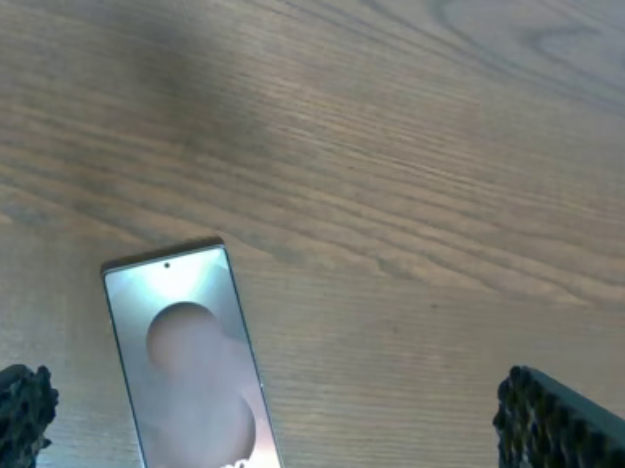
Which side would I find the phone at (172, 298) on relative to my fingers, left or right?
Left.
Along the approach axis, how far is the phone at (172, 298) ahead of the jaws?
Approx. 18.7 centimeters.
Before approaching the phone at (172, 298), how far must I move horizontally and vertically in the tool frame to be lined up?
6.2 centimeters to the left, 11.2 centimeters down.
